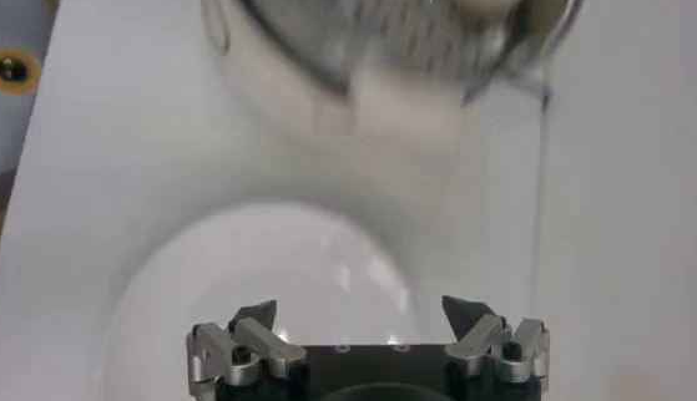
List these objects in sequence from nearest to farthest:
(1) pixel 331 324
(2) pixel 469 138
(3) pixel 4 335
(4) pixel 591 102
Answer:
(3) pixel 4 335
(1) pixel 331 324
(2) pixel 469 138
(4) pixel 591 102

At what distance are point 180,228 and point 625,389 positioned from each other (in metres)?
0.603

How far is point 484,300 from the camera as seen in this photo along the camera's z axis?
497mm

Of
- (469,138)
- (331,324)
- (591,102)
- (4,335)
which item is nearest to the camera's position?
(4,335)

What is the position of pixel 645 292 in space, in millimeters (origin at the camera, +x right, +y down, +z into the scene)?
(420, 130, 581)

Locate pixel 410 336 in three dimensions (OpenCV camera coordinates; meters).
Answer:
(0.068, 0.148, 0.445)

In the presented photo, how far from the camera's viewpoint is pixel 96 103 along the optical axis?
1.220 ft

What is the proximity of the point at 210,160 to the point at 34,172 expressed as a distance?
14.5cm

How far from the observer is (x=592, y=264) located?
0.555 m

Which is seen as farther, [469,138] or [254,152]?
[469,138]

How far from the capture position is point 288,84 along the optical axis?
1.102 ft

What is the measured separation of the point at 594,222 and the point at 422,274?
27.2cm

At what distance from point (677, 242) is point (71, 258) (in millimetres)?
776

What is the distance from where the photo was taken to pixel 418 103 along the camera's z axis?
0.899 feet

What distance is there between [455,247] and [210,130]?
304 mm

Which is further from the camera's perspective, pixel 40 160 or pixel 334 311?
pixel 334 311

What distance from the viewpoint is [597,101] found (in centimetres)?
58.1

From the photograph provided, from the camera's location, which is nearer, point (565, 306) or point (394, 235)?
point (394, 235)

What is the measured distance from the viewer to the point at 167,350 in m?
0.366

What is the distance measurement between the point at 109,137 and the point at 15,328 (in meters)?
0.176

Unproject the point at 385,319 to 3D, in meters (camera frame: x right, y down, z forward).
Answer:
(0.040, 0.127, 0.440)

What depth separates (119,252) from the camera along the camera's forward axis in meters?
0.365

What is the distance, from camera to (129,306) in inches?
13.75
